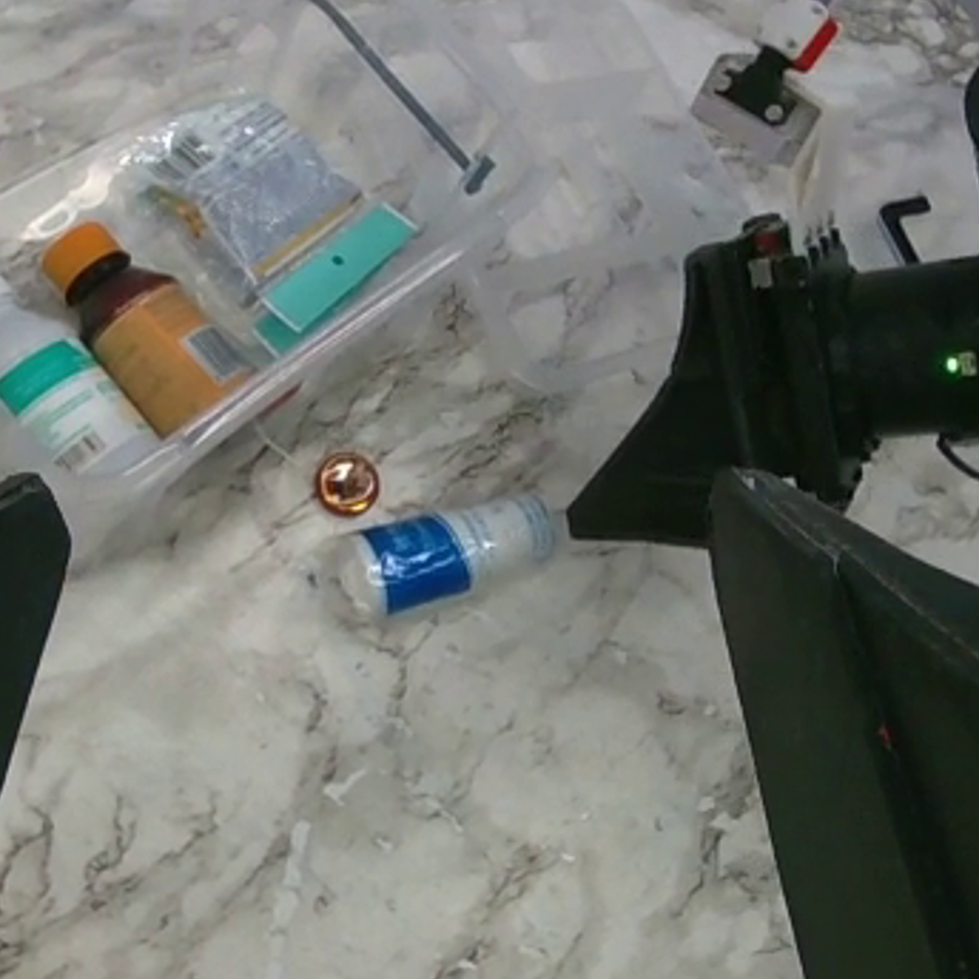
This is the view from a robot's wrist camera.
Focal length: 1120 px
> Sideways adjustment for the brown bottle at [172, 357]? Tell me briefly.
8.7 cm left, more or less.
> What's the horizontal offset of the white bottle at [436, 556] from the tool tip in this view? Tell me briefly.
My estimate is 0.8 cm right.
> how much further forward from the gripper tips to the white bottle at [436, 556]
Tell me briefly.
About 13.2 cm.
